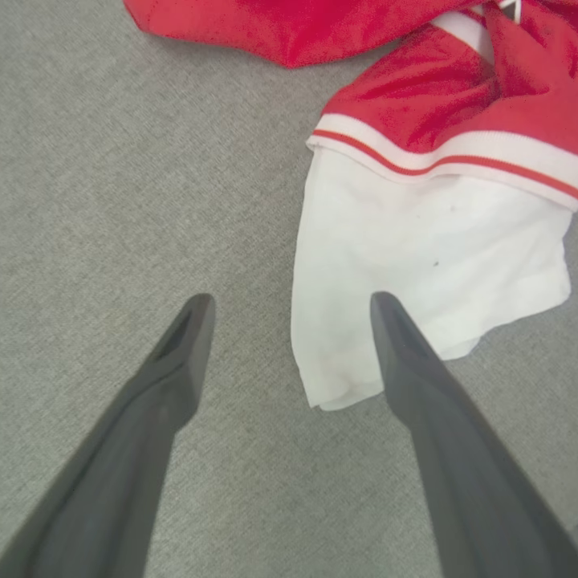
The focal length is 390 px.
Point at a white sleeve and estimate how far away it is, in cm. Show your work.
Location: (448, 239)
Edge pixels: (293, 273), (542, 311)
Apparent span = sqrt((542 - 293)**2 + (311 - 273)**2) = 252 px
Physical span ~ 11.8 cm
Distance from the camera = focal length * physical span / apparent span = 390 * 11.8 / 252 = 18.3 cm
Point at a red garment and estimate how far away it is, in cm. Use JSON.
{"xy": [437, 111], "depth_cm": 18.2}
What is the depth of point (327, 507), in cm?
18.4
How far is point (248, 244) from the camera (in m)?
0.19
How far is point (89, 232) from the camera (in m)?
0.20
